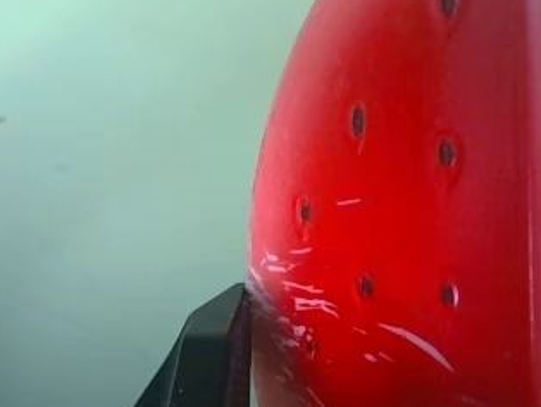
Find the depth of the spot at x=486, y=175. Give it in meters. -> 0.074 m
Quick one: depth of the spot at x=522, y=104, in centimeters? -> 7.0 cm
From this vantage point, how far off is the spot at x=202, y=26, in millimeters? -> 153 mm
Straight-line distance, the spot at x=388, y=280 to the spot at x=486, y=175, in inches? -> 0.9 in
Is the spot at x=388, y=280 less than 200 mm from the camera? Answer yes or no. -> yes
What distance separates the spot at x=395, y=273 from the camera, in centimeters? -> 9.0 cm
